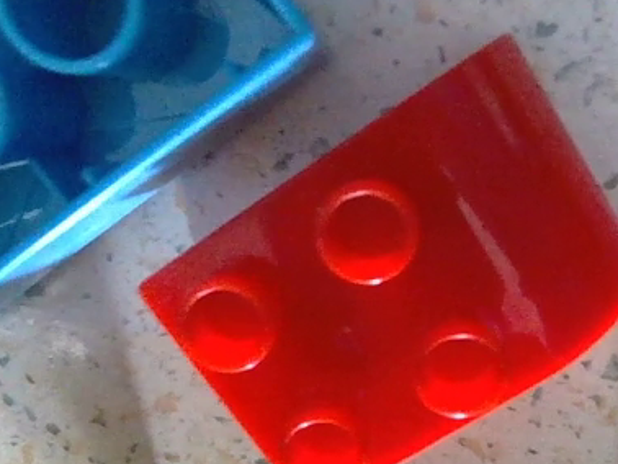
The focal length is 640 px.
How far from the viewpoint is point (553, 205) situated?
0.210 feet

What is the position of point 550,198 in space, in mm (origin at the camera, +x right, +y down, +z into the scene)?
(25, -4, 64)

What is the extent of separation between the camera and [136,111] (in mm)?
79

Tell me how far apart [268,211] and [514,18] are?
0.125 ft

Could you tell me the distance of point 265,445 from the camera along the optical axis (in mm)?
66

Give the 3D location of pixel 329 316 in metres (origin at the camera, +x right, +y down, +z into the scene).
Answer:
(0.002, 0.008, 0.062)

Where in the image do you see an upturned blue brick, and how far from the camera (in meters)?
(23, 67), 0.066 meters

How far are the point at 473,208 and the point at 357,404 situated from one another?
0.074 ft

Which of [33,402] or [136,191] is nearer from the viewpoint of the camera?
[136,191]

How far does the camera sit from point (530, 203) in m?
0.063

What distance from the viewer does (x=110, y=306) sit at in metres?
0.088

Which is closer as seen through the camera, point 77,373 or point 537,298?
point 537,298

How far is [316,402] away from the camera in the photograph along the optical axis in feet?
0.208

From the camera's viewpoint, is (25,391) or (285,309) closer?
(285,309)

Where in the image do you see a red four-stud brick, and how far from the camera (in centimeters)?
(391, 321), 6.1 centimeters

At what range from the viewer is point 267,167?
82mm

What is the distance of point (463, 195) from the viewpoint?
0.199 feet

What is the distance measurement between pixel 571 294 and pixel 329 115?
0.036 meters

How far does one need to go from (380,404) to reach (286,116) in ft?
0.121
